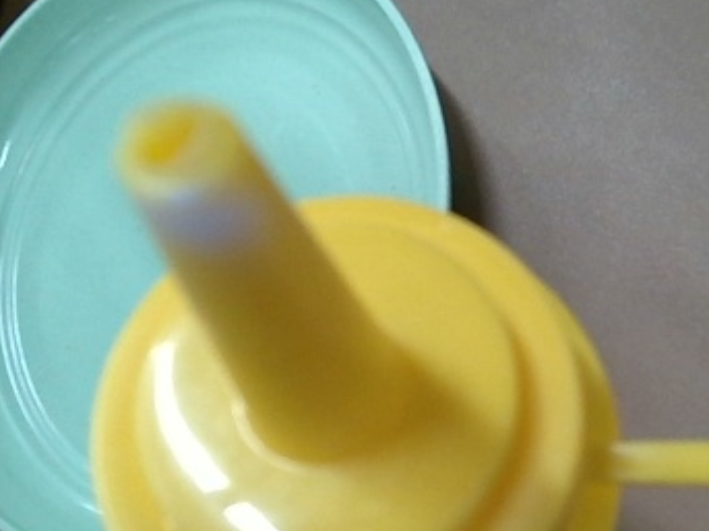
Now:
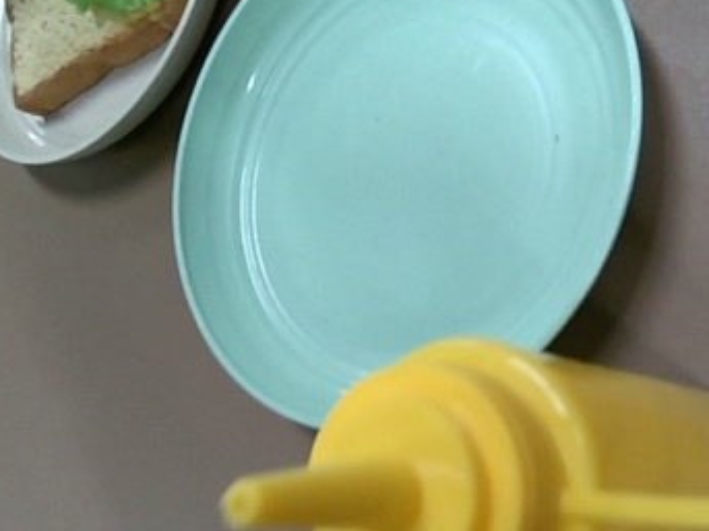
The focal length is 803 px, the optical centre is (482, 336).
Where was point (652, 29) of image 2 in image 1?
[468, 100]
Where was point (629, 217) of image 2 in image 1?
hidden
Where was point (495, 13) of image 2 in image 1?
[294, 74]
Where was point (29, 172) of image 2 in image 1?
out of view
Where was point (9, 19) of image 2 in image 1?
out of view
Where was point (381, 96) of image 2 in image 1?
hidden
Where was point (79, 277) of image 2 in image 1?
out of view
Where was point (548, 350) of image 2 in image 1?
hidden
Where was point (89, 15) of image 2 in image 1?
out of view
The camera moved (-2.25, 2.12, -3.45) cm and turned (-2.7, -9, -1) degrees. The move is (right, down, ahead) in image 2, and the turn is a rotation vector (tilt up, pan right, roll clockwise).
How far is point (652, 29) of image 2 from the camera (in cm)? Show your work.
Same point in image 1: (468, 100)
Lens distortion: small
Without the rotation = (468, 100) rotated by (2.7, 9, 1) degrees = (600, 56)
Disparity in x = 600 - 652 = -52 px
Pixels from centre = 600 - 482 = 118 px
Depth = (focal length * move right - pixels from centre * move ahead) / disparity = (803 * (-2.25) - 118 * (-3.45)) / (-52) = (-1806.75 - (-407.1)) / (-52) = -1399.65 / (-52) = 26.9 cm
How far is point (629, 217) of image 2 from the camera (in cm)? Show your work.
Same point in image 1: hidden, so can't triangulate
Depth by eye ~ 26.2 cm
